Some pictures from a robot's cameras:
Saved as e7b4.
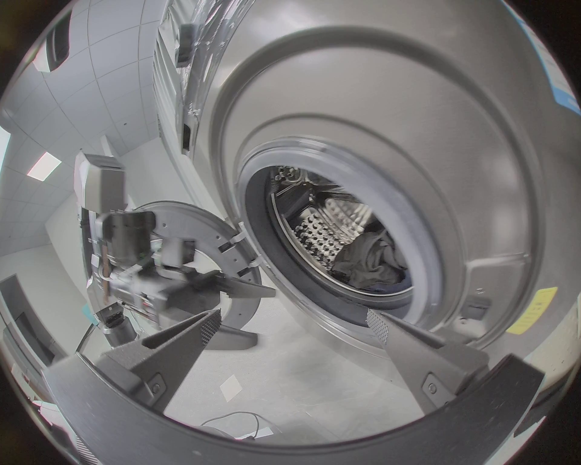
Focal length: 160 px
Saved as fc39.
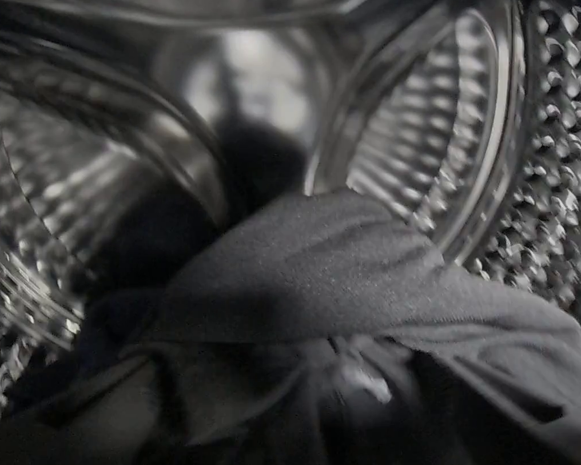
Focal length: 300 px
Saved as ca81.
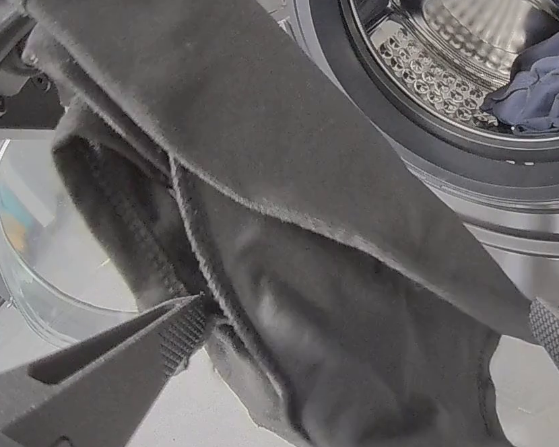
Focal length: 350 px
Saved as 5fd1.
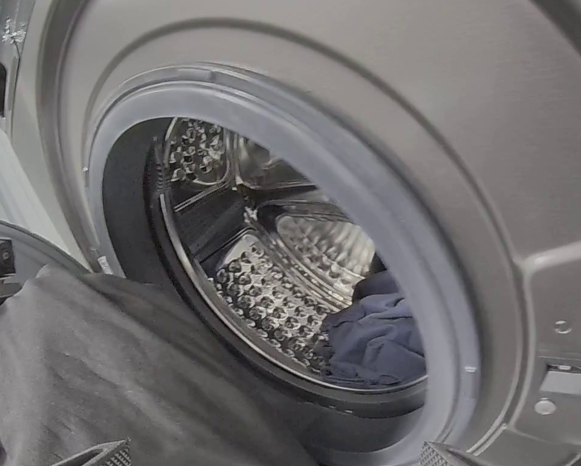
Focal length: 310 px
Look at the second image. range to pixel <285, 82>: 152 millimeters
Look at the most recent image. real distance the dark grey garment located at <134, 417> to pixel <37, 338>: 62 millimeters
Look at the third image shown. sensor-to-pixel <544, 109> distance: 294 millimeters
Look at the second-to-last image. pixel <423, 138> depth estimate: 346 millimeters
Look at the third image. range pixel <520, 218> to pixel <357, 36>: 256 millimeters
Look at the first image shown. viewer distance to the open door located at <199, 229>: 312 millimeters
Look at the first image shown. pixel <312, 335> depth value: 560 millimeters
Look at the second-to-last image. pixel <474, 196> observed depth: 314 millimeters
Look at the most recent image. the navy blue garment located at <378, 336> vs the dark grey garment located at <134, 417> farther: The navy blue garment
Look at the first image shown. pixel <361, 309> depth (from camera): 272 millimeters
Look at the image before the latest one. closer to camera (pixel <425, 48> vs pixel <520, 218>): Pixel <520, 218>
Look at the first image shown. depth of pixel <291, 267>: 365 millimeters
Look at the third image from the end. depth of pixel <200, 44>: 134 millimeters
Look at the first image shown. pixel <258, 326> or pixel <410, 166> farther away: Pixel <258, 326>
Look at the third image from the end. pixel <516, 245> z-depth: 234 millimeters
